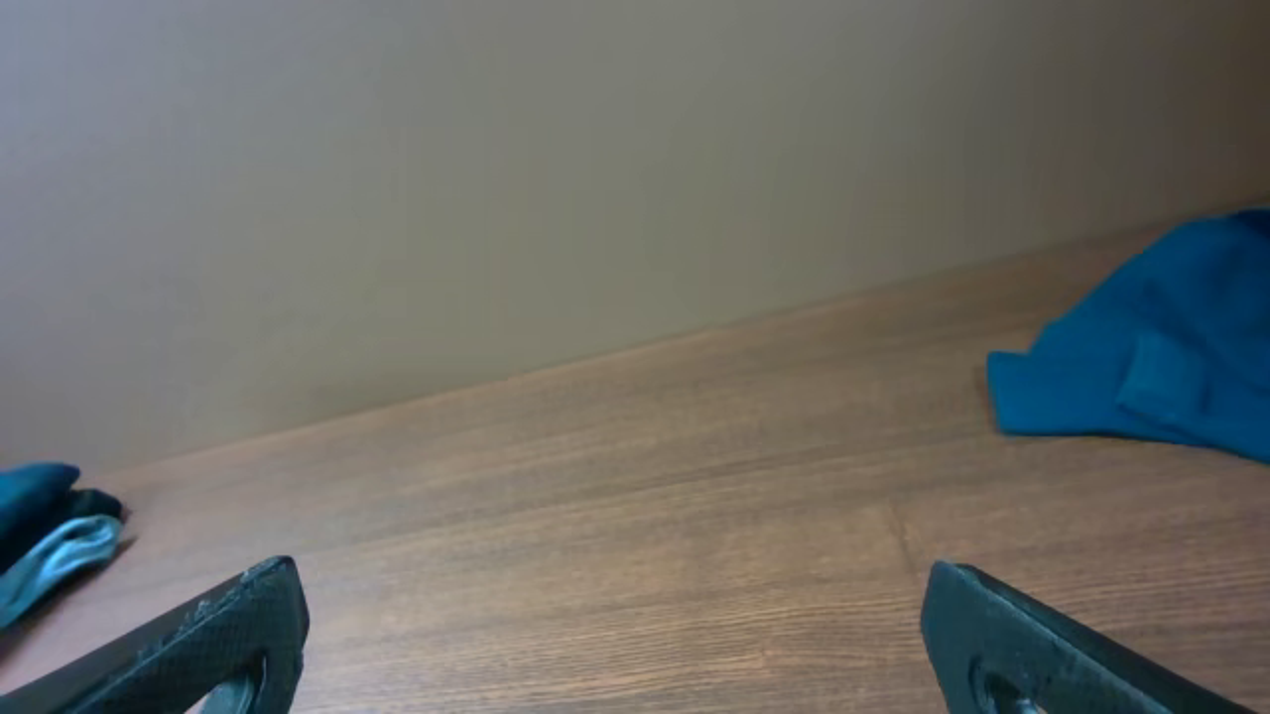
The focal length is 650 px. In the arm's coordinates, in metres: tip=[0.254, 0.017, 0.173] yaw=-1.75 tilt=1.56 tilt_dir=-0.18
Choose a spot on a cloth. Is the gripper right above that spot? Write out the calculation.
Cloth: pixel (1143, 367)
Going straight down, the gripper lands: below the picture
Gap right in the picture ≈ 0.258 m
Gap up in the picture ≈ 0.258 m
Picture right, in the arm's axes = (cos(yaw), sin(yaw)) = (cos(-1.75), sin(-1.75)) = (-0.178, -0.984)
Picture up, in the arm's axes = (-sin(yaw), cos(yaw)) = (0.984, -0.178)
Move = gap right * picture right + gap up * picture up = 0.258 * (-0.178, -0.984) + 0.258 * (0.984, -0.178) = (0.208, -0.300) m
Goal = tip + move = (0.254, 0.017) + (0.208, -0.300) = (0.462, -0.283) m
Distance to move = sqrt(0.208^2 + (-0.300)^2) = 0.365 m
Lined up (within 0.02 m)? 0.365 >= 0.02, so no
